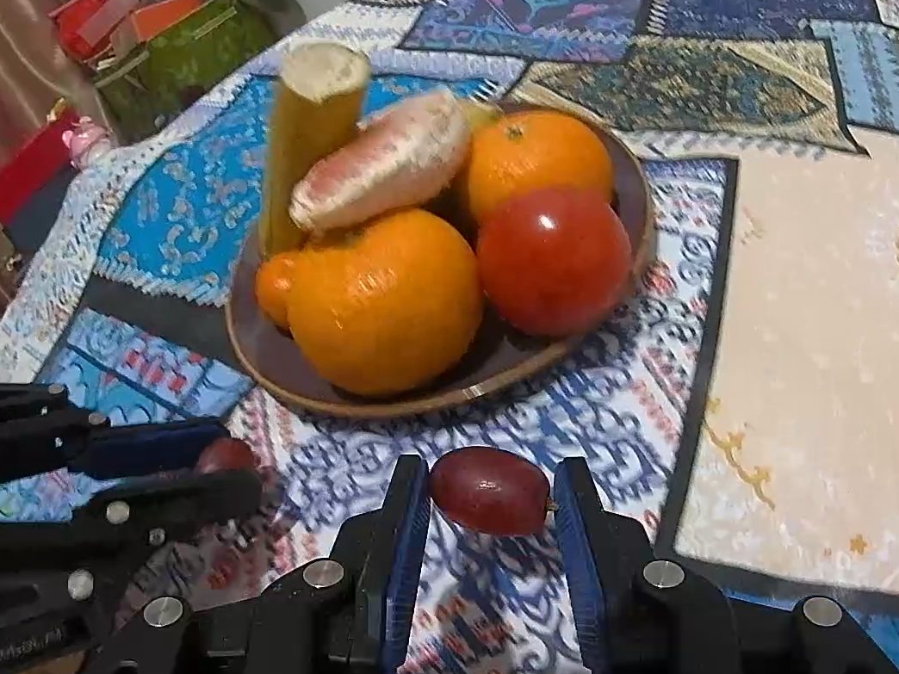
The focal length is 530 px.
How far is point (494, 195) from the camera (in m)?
0.192
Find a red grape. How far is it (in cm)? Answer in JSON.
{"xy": [480, 489], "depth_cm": 11.5}
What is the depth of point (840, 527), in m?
0.131
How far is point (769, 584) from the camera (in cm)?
12.8
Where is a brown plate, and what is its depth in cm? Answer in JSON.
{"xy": [504, 356], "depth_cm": 17.9}
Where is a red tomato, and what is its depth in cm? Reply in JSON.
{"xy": [552, 248], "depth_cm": 15.3}
